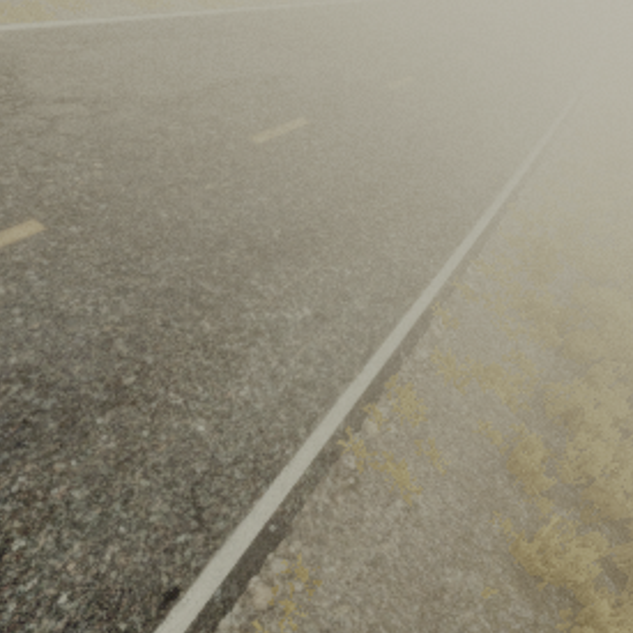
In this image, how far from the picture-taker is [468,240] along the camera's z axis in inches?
546

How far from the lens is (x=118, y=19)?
13.9 meters

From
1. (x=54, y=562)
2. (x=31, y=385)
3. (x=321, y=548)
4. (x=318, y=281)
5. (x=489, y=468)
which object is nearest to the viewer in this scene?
(x=54, y=562)

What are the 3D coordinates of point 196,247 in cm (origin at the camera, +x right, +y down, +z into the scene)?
(-144, -76, 891)

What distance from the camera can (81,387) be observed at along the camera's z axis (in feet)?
20.3

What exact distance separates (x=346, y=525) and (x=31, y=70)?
7.71 m

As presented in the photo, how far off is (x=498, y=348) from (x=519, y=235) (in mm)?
5161

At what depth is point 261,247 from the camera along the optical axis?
31.8ft

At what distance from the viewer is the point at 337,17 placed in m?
22.1

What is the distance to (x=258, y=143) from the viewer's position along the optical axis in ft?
40.2

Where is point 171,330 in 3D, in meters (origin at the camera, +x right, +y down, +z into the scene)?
(-1.48, 0.17, 7.45)

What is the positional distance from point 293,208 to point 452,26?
68.8 ft

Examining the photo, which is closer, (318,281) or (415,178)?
(318,281)

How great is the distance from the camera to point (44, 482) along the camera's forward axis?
5.24 m

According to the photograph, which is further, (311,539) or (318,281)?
(318,281)

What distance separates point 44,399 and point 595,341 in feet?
30.3

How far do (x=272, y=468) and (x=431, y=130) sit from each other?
41.4 feet

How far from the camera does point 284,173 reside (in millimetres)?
11848

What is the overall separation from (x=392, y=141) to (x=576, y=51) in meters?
30.5

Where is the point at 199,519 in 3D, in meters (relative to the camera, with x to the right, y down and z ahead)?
(-0.96, 1.66, 5.76)

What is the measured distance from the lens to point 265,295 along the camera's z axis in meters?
8.88

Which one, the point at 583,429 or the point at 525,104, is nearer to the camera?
the point at 583,429

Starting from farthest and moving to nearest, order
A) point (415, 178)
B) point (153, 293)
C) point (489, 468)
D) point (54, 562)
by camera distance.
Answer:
point (415, 178)
point (489, 468)
point (153, 293)
point (54, 562)
